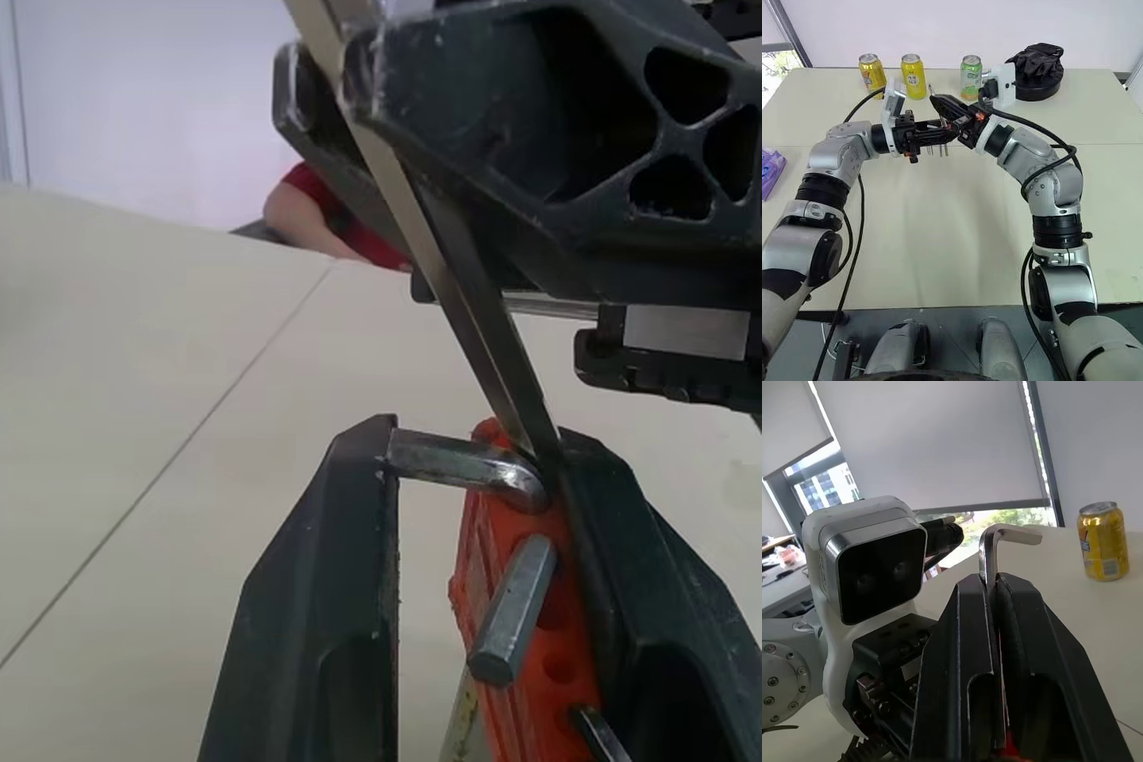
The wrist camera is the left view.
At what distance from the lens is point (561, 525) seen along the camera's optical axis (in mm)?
76

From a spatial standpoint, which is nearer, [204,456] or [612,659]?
[612,659]

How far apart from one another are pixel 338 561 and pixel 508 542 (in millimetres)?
23

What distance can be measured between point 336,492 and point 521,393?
0.024 meters

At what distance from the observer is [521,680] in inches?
2.57

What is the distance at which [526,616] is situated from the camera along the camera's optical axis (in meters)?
0.066

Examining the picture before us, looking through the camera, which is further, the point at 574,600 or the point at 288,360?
the point at 288,360

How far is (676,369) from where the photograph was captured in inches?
3.80

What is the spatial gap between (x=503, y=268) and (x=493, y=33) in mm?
21

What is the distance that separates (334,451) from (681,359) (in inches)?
2.12

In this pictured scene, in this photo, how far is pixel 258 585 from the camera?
6.5 cm

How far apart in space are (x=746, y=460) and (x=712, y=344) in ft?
1.390

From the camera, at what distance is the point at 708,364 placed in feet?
0.306

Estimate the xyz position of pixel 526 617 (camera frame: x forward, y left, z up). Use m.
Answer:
(0.066, -0.015, -0.024)

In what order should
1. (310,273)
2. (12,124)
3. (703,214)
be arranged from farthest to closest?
1. (12,124)
2. (310,273)
3. (703,214)

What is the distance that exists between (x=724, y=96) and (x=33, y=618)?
28.1 centimetres

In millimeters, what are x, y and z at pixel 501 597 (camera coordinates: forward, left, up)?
(68, -13, -23)

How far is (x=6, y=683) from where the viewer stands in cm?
22.8

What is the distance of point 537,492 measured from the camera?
79 millimetres

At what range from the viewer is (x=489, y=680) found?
0.212 ft

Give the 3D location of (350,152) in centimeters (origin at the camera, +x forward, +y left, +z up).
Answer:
(6.5, 0.3, 2.3)

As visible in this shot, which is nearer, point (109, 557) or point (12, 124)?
point (109, 557)

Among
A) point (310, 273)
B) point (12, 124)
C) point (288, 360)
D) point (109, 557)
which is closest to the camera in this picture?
point (109, 557)
